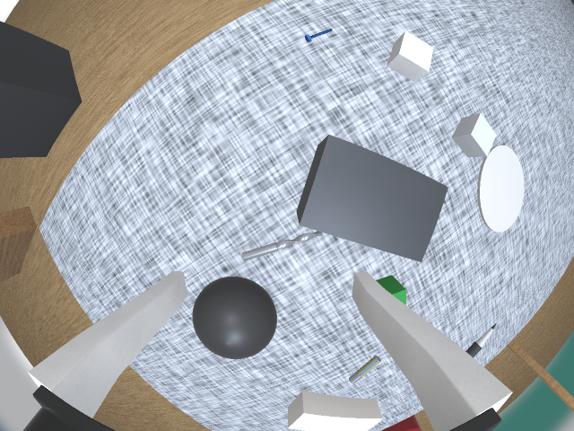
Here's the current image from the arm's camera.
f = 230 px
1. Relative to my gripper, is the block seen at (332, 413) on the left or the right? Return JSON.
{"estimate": "right"}
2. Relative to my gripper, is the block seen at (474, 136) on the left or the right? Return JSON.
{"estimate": "right"}
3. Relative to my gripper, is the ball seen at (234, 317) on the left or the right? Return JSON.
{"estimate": "left"}
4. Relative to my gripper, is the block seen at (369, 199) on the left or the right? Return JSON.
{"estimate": "right"}
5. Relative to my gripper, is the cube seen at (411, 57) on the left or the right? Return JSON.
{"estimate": "right"}
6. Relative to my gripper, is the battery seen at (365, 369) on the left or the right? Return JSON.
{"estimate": "right"}
